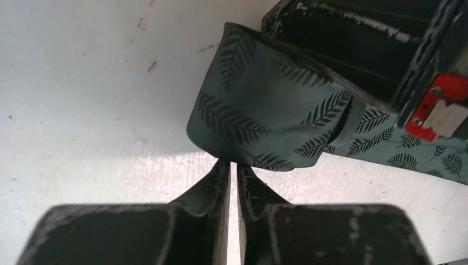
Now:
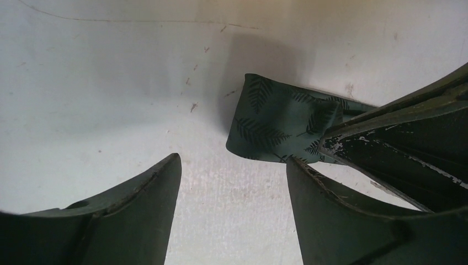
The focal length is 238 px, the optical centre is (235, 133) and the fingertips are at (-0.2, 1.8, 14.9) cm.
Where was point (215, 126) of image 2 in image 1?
[184, 94]
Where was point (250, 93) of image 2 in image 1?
[222, 55]
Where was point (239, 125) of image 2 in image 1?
[202, 103]
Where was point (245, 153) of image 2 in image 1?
[209, 145]
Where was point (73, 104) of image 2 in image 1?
out of view
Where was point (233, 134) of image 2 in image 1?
[194, 115]
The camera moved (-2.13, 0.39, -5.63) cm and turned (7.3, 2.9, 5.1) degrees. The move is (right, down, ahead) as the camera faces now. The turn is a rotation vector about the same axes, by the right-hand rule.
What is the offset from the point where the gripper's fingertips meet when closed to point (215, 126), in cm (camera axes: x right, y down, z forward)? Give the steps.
Same point in image 1: (184, 94)
Lens distortion: small
With the camera's turn undone = (184, 94) rotated by (-7.3, -2.9, -5.1) degrees = (170, 130)
Disparity in x = 170 - 215 = -45 px
Pixels from centre = 170 - 235 = -65 px
Depth = (focal length * move right - pixels from centre * move ahead) / disparity = (238 * (-2.13) - (-65) * (-5.63)) / (-45) = (-506.94 - 365.95) / (-45) = -872.89 / (-45) = 19.4 cm
Right of the camera = (x - centre x) * depth / focal length = (215 - 235) * 19.4 / 238 = -1.6 cm
Down from the camera = (y - centre y) * depth / focal length = (126 - 133) * 19.4 / 238 = -0.6 cm
From the fingertips = (right, down, depth) - fingertips = (-1.6, -0.6, 19.4) - (-0.2, 1.8, 14.9) = (-1.4, -2.4, 4.5) cm
Would the fingertips close on that exact spot? no
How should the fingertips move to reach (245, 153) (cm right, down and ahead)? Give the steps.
Same point in image 1: (209, 145)
Lens distortion: small
With the camera's turn undone = (209, 145) rotated by (-7.3, -2.9, -5.1) degrees = (199, 179)
Disparity in x = 199 - 245 = -46 px
Pixels from centre = 199 - 235 = -36 px
Depth = (focal length * move right - pixels from centre * move ahead) / disparity = (238 * (-2.13) - (-36) * (-5.63)) / (-46) = (-506.94 - 202.68) / (-46) = -709.62 / (-46) = 15.4 cm
Right of the camera = (x - centre x) * depth / focal length = (245 - 235) * 15.4 / 238 = 0.6 cm
Down from the camera = (y - centre y) * depth / focal length = (153 - 133) * 15.4 / 238 = 1.3 cm
From the fingertips = (right, down, depth) - fingertips = (0.6, 1.3, 15.4) - (-0.2, 1.8, 14.9) = (0.8, -0.5, 0.5) cm
Would the fingertips close on that exact spot? maybe
